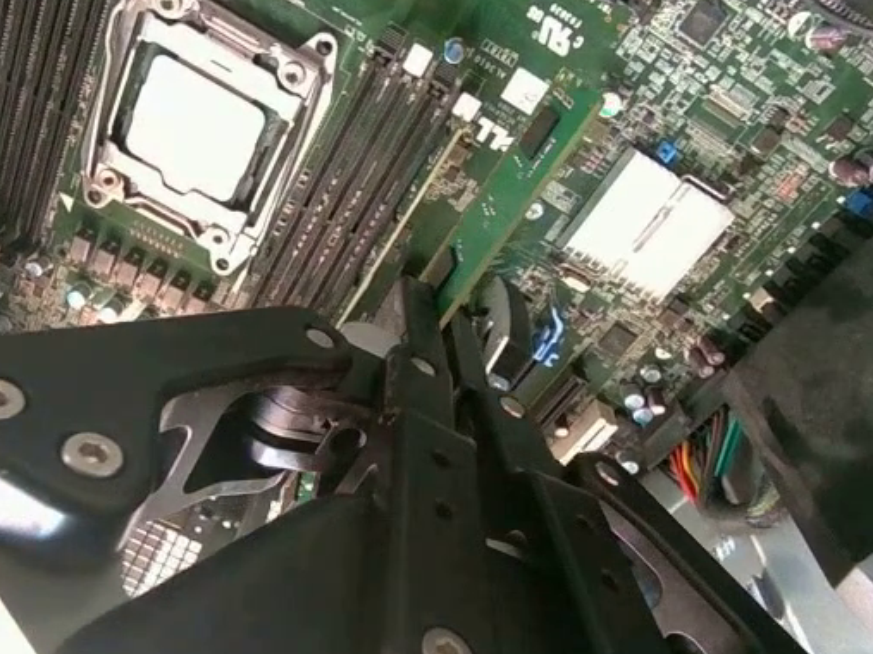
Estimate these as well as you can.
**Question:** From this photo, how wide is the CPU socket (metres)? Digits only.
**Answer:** 0.075

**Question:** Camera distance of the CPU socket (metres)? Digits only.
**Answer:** 0.239

